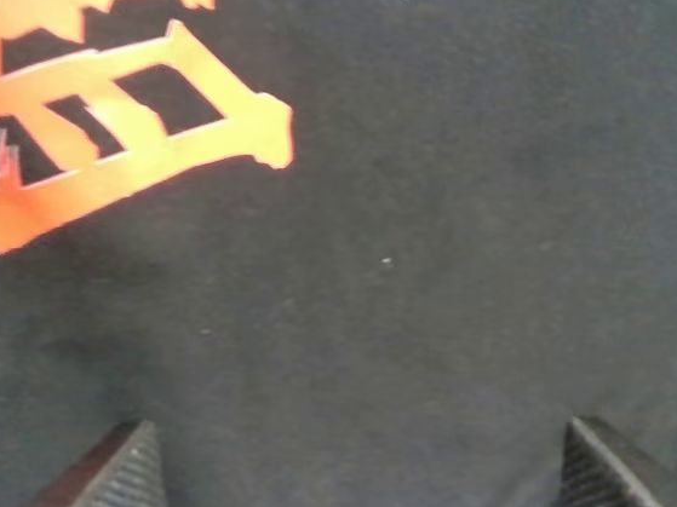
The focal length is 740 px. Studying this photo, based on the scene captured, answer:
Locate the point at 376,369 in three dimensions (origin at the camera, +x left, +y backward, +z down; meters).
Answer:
(-0.008, -0.164, 0.026)

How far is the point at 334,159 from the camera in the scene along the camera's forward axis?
15.0 cm

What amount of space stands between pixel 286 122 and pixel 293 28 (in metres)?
0.018

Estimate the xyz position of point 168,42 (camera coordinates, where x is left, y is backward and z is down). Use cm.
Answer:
(3.3, -14.3, -4.0)

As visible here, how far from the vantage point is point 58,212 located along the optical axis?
147 millimetres

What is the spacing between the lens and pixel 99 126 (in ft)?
0.473

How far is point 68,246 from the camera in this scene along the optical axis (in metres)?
0.148

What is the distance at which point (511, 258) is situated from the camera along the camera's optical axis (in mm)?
168

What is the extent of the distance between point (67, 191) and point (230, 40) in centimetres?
4.4

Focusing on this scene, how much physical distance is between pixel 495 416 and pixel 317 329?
0.051m

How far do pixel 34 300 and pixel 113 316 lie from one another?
0.052 feet

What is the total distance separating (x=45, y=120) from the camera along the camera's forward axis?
14.2 centimetres

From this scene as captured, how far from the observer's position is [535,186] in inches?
6.48

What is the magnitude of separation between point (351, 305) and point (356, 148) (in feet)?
0.111

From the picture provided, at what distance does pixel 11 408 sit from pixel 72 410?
0.012 meters

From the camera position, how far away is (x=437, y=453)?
0.573 ft

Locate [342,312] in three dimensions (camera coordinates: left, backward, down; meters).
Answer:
(-0.001, -0.159, 0.013)

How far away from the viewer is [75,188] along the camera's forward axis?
0.146 metres
